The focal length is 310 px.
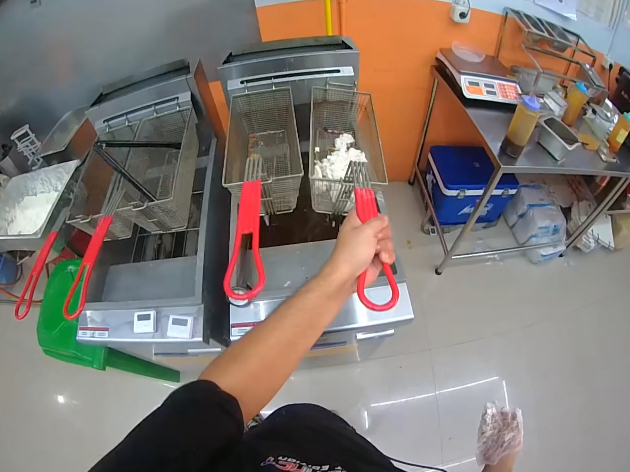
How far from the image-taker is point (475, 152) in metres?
1.51

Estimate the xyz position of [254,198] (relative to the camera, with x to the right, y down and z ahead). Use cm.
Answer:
(-8.8, -5.5, 43.8)

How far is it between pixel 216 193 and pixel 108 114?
0.45 metres

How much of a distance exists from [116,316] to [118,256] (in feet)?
0.99

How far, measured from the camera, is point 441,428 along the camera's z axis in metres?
1.17

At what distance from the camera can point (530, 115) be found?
29.53 inches

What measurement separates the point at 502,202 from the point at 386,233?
1.67m

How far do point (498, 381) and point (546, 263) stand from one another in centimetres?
77.1

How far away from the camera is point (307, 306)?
1.161 feet

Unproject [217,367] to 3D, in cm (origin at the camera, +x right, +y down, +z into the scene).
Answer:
(-11.5, 15.7, 33.0)

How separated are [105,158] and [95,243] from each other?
1.029ft

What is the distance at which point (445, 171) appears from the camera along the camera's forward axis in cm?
149.7

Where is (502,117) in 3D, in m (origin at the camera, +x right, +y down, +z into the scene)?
(1.147, -0.718, 1.512)

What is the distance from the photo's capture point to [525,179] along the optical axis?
155.9cm

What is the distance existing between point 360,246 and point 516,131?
82.8 cm

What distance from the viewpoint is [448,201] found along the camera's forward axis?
155.8cm

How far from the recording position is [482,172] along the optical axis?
1.49 meters

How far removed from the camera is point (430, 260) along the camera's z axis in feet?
5.36
